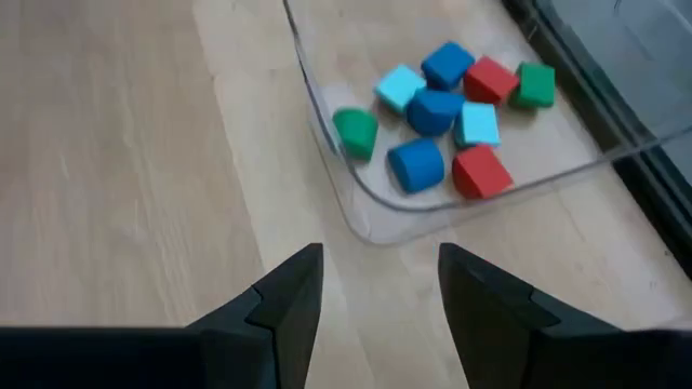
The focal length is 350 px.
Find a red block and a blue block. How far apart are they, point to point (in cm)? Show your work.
Red block: pixel (479, 172), depth ~ 25.6 cm
Blue block: pixel (416, 162), depth ~ 25.7 cm
Offset in the image plane ~ 4.6 cm
Depth offset = 25.7 - 25.6 = 0.1 cm
Distance = sqrt(offset in the image plane**2 + depth offset**2) = sqrt(4.6**2 + 0.1**2) = 4.6 cm
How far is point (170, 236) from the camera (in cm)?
24.5
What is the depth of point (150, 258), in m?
0.238
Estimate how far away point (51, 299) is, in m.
0.224
